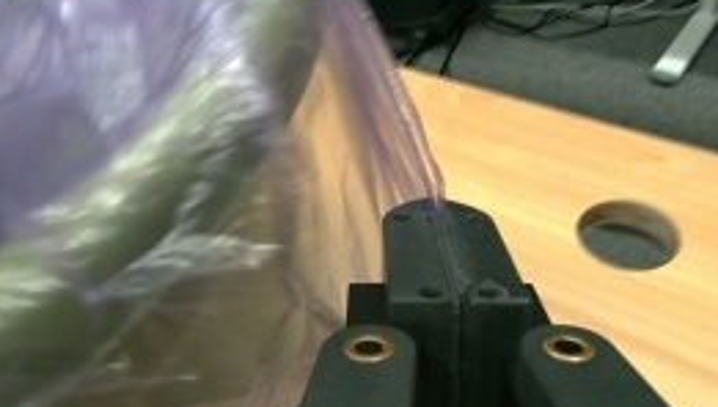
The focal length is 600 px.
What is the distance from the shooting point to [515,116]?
0.386 metres

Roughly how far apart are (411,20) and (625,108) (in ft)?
1.987

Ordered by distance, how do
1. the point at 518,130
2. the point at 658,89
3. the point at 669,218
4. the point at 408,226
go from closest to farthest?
the point at 408,226
the point at 669,218
the point at 518,130
the point at 658,89

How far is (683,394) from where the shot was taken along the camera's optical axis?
23.4 centimetres

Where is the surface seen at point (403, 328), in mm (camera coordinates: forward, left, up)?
(78, -6, -16)

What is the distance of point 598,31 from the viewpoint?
170.0 centimetres

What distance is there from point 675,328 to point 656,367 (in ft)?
0.075

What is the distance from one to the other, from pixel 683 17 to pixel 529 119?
1624 mm

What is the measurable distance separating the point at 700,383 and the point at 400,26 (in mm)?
1511

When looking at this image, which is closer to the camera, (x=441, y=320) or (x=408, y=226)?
(x=441, y=320)

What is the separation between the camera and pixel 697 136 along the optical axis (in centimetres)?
132.4

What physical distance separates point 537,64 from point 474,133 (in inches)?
53.34

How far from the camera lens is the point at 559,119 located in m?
0.378

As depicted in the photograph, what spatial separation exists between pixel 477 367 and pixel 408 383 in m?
0.020

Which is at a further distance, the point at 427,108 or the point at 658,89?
the point at 658,89

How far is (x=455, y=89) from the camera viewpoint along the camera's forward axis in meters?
0.418

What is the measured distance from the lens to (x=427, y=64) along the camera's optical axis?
5.495ft

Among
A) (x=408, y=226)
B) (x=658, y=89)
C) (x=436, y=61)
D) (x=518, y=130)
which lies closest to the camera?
(x=408, y=226)

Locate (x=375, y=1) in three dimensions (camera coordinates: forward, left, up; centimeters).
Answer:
(158.3, -4.6, 53.6)

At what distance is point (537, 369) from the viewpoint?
0.064m

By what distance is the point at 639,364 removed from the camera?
0.806ft

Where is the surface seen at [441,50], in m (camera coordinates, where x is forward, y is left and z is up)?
(1.718, -0.240, 0.440)

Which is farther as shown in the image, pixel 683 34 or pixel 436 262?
pixel 683 34
